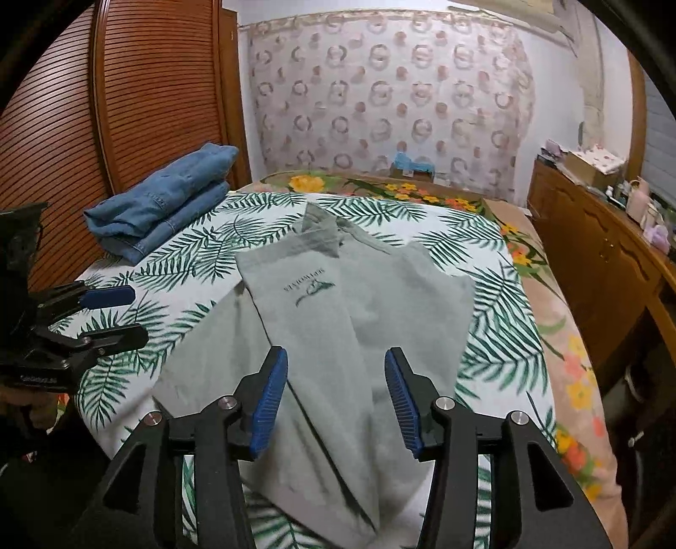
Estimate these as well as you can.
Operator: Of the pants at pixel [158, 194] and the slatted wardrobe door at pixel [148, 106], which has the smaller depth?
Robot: The pants.
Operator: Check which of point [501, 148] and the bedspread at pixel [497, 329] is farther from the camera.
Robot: Point [501, 148].
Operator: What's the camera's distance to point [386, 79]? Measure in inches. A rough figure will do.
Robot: Around 57 inches.
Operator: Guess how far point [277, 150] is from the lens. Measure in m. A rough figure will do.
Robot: Around 2.05 meters.
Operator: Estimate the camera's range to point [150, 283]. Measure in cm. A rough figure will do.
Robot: Around 26 centimeters.
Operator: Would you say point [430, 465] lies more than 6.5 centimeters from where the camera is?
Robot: Yes.
